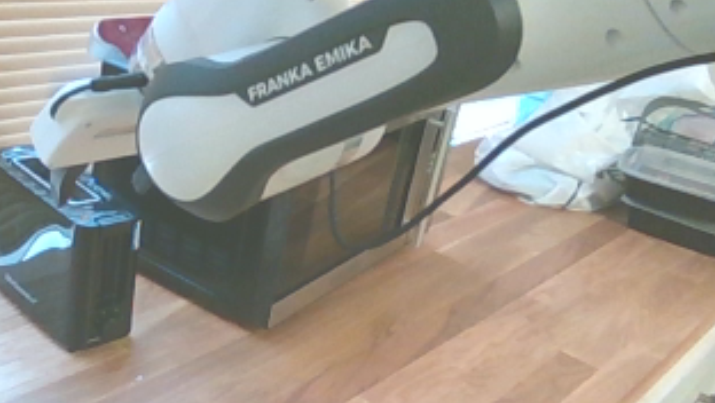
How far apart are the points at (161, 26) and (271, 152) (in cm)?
19.1
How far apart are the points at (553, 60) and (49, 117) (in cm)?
38.4
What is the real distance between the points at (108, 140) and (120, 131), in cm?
1.1
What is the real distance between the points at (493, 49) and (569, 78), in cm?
5.0
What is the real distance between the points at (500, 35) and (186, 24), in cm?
26.1
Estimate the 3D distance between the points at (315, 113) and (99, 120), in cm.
23.5
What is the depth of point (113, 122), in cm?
68.2
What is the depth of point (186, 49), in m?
0.636
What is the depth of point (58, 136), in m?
0.677
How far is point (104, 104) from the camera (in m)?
0.668
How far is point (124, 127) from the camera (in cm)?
70.5
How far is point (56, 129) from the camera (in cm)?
67.8
